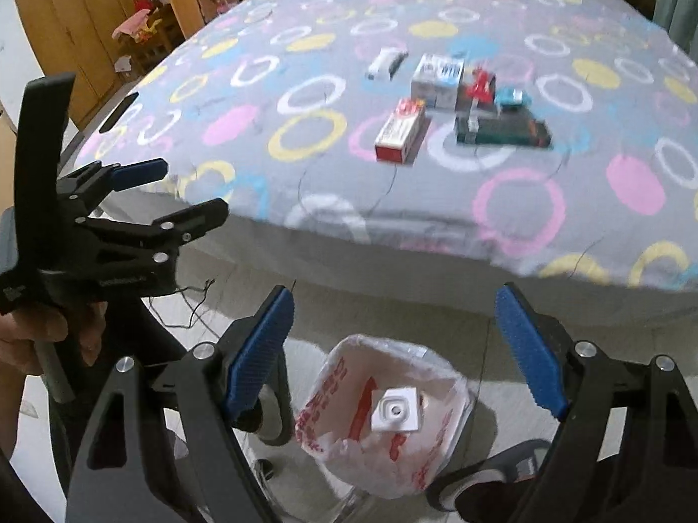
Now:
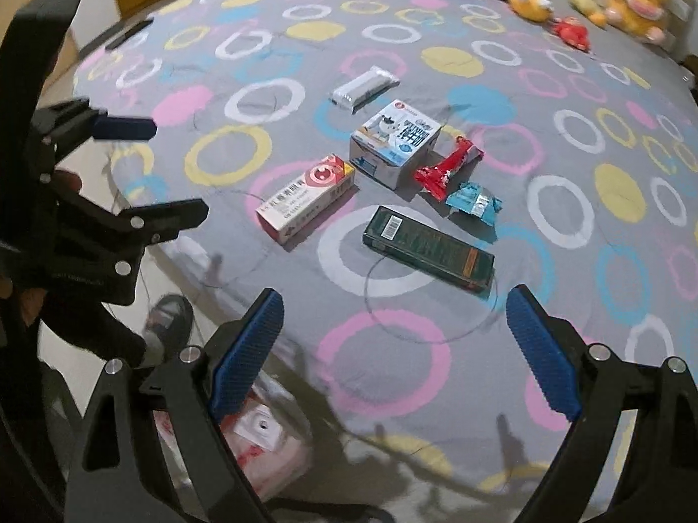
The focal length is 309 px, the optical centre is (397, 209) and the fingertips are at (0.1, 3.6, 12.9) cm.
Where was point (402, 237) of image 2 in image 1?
[483, 127]
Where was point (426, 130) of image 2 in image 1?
[457, 65]
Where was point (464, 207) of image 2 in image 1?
[509, 100]
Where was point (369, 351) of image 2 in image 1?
[507, 202]
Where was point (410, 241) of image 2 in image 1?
[490, 128]
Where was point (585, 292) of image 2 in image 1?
[611, 132]
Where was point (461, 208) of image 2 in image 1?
[506, 102]
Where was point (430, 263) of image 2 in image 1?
[510, 135]
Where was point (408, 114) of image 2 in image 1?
[439, 60]
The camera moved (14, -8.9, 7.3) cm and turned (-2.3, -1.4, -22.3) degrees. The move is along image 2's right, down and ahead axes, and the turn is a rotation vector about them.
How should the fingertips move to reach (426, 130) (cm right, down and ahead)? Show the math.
In image 1: (457, 65)
Lens distortion: too large to triangulate
Estimated depth: about 32.2 cm
Right of the camera = (x - centre x) * depth / focal length = (426 - 397) * 32.2 / 309 = 3.0 cm
Down from the camera = (y - centre y) * depth / focal length = (130 - 209) * 32.2 / 309 = -8.2 cm
From the fingertips = (right, down, depth) - fingertips = (3.0, -8.2, 32.2) - (0.1, 3.6, 12.9) = (2.9, -11.8, 19.3) cm
Would closing now pinch that exact spot? no
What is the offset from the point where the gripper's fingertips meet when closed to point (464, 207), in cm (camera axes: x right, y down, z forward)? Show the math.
In image 1: (509, 100)
Lens distortion: too large to triangulate
Estimated depth: about 29.2 cm
Right of the camera: about 6.5 cm
Down from the camera: about -0.1 cm
From the fingertips = (right, down, depth) - fingertips = (6.5, -0.1, 29.2) - (0.1, 3.6, 12.9) = (6.4, -3.7, 16.3) cm
Would closing now pinch that exact spot? no
